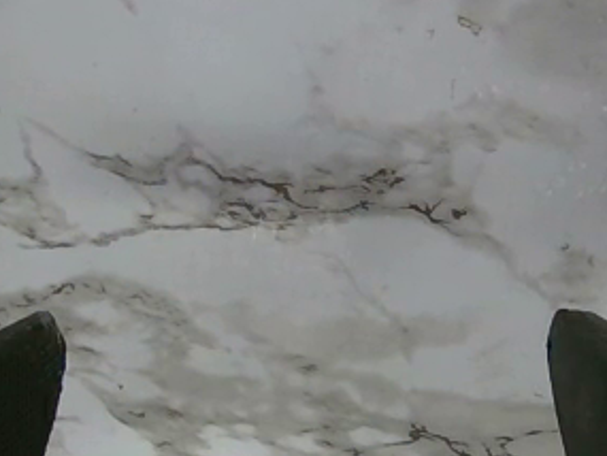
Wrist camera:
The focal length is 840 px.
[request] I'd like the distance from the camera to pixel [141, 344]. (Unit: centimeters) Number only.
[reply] 24.1
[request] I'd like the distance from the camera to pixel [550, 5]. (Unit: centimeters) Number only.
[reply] 19.6
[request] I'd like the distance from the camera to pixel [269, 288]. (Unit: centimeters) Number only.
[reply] 22.9
